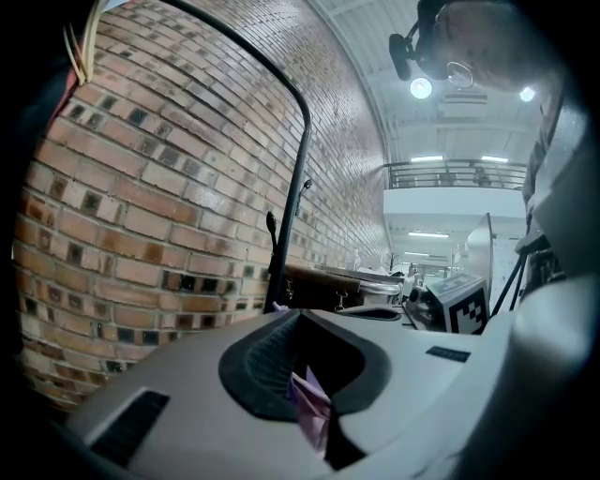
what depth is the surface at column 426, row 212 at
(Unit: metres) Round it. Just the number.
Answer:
2.65
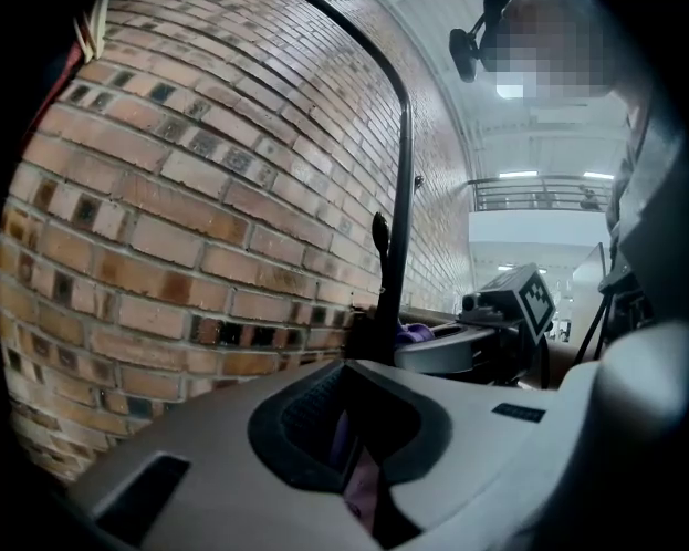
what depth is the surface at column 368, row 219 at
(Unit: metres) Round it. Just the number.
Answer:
0.52
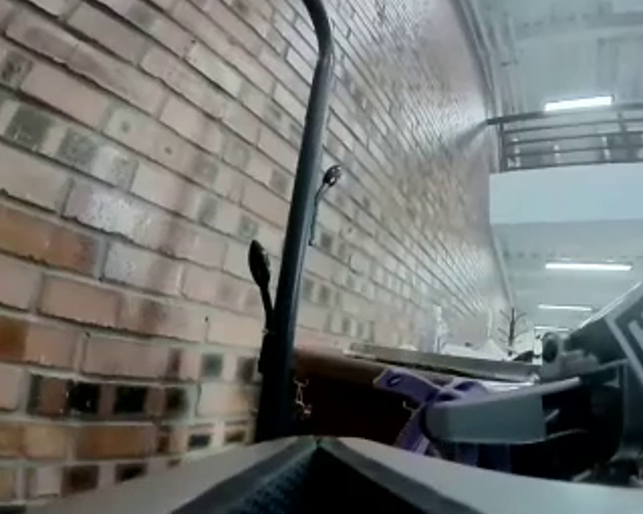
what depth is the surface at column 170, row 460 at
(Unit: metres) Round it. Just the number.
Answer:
0.39
